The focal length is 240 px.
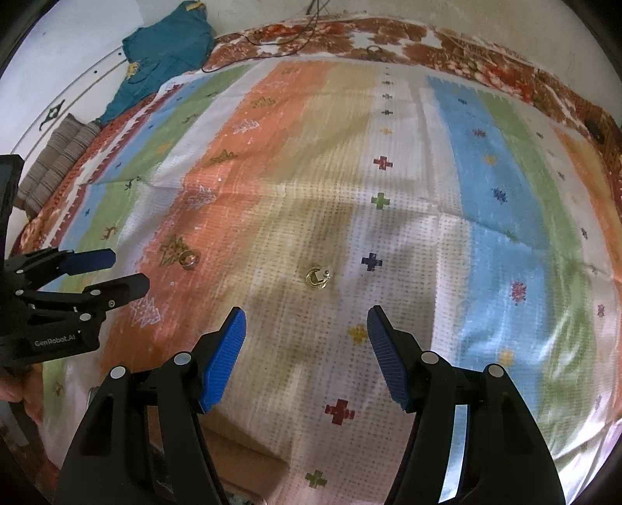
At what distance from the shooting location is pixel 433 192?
20.3 centimetres

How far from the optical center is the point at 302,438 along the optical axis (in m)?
0.13

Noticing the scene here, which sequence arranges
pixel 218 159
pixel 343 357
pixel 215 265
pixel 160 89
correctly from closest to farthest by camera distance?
pixel 343 357, pixel 215 265, pixel 218 159, pixel 160 89

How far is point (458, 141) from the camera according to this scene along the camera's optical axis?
0.781 feet

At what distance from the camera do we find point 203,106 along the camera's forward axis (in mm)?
350

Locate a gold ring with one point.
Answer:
[318, 278]

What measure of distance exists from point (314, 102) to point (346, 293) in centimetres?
28.5

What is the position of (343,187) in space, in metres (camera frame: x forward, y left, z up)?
(0.216, -0.031, 0.063)

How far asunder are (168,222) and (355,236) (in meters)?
0.20

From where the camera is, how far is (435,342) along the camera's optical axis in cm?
14.6

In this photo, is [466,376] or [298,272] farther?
[298,272]

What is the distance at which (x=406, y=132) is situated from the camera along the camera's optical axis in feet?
0.81

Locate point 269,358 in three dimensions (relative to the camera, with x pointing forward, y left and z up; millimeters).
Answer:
(162, 30, -76)

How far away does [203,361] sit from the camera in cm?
7.4

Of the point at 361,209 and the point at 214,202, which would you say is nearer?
the point at 361,209

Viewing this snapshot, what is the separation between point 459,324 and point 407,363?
11.1 centimetres

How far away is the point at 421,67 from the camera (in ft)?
1.22

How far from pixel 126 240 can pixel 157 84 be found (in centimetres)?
63.0
